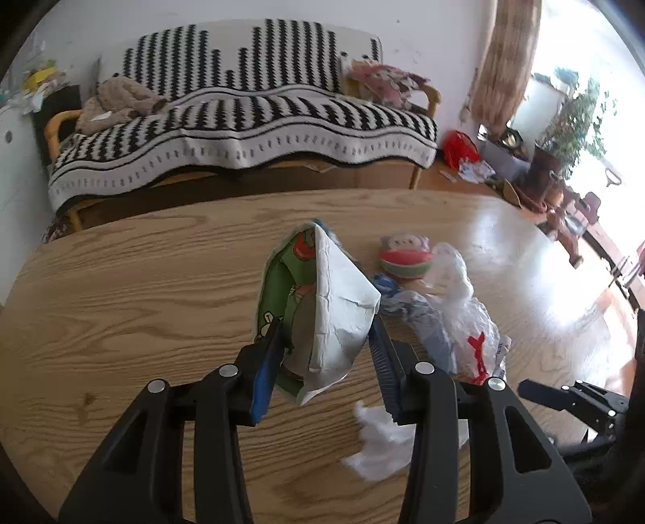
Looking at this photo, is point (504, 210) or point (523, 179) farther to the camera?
point (523, 179)

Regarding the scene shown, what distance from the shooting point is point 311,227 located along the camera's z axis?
0.374 feet

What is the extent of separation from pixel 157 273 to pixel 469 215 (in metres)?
0.526

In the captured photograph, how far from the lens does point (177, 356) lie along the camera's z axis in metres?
0.183

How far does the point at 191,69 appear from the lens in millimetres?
797

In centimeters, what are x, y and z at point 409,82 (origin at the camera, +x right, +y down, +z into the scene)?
(40.6, -84.7, 89.6)

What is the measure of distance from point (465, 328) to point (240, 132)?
30.42 inches

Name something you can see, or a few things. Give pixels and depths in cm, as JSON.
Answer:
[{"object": "crumpled white-and-green paper carton", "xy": [323, 306], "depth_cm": 9.1}, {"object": "wooden table", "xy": [141, 290], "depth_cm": 22.1}]

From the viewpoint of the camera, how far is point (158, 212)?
314 millimetres

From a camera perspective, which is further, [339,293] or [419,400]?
[339,293]

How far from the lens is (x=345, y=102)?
841 millimetres

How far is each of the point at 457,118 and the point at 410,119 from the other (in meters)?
1.427

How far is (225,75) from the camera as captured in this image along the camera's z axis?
874 mm

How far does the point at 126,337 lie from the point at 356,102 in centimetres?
106.5

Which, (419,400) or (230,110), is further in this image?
(230,110)

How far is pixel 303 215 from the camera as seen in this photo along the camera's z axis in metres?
0.346

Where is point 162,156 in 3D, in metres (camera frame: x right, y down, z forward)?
(-0.511, -0.331, 0.612)

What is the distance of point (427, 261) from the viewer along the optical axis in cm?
24.6
